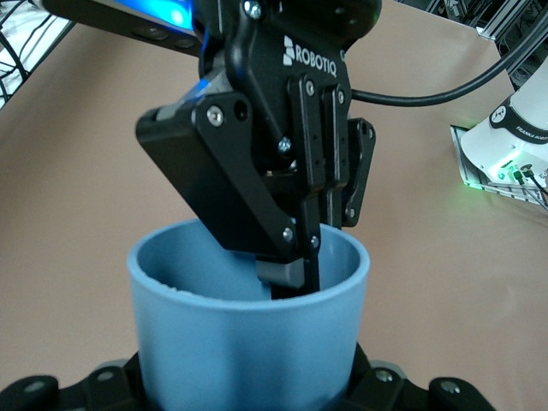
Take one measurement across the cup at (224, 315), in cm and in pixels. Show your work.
Actual size ≈ 6.7 cm
Opposite edges: (134, 315), (360, 315)
Size in the image = 360 - 134 = 226 px
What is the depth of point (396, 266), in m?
0.582
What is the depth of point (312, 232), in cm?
13.3
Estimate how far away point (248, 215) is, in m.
0.113
